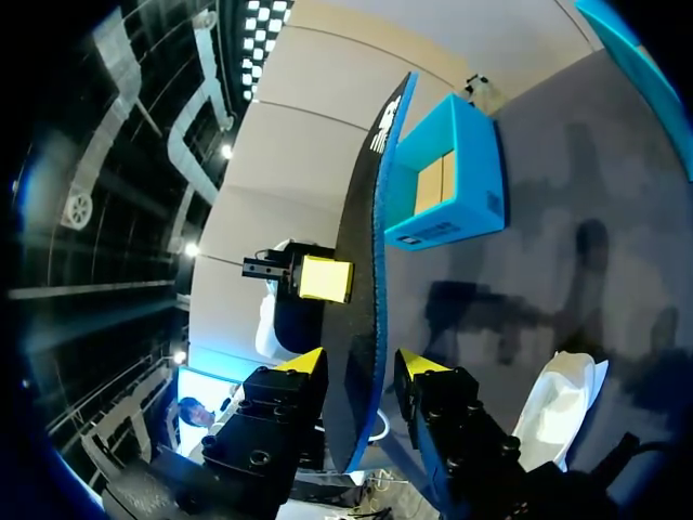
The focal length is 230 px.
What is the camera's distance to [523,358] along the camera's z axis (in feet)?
0.913

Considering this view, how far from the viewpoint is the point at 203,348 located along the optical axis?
1561 millimetres

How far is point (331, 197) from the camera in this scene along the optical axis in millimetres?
1896

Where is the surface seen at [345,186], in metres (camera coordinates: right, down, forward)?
(-0.139, -0.694, 1.905)

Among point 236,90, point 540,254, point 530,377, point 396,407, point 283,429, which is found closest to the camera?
point 283,429

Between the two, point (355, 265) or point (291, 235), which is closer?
point (355, 265)

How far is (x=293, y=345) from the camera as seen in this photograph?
0.700ft

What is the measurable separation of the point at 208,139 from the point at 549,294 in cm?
606.2

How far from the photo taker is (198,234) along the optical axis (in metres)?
4.486

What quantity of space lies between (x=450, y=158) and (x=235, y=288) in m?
1.715

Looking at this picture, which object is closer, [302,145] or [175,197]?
[302,145]

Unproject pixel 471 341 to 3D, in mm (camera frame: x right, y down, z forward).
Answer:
(219, 150, 400)

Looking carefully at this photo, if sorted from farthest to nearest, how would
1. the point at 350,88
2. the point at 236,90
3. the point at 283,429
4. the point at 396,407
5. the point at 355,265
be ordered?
the point at 236,90, the point at 350,88, the point at 396,407, the point at 355,265, the point at 283,429

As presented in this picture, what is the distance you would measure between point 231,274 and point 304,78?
175.9 cm

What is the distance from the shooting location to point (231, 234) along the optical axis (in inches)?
63.63

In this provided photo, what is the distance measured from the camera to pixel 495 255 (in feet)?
1.291

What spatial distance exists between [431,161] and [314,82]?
5.177ft

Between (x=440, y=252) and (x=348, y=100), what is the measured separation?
1774 millimetres

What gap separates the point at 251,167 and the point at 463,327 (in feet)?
6.365

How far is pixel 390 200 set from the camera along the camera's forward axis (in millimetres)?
709

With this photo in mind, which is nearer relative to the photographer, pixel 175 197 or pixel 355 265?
pixel 355 265

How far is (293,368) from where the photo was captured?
96mm

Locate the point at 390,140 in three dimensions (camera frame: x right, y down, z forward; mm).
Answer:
(14, -62, 99)
